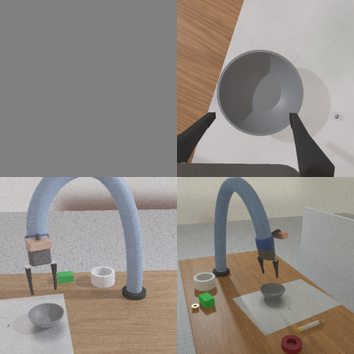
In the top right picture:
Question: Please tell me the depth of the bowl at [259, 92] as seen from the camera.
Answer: 25.7 centimetres

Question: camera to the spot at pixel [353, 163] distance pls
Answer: 26.6 centimetres

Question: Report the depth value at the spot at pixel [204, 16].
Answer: 25.6 centimetres

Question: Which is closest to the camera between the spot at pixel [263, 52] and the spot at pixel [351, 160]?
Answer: the spot at pixel [263, 52]

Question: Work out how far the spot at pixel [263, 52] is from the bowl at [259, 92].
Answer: 6.2 centimetres

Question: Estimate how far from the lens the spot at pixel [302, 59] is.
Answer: 25.7 centimetres

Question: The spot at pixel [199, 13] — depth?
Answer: 25.6 centimetres

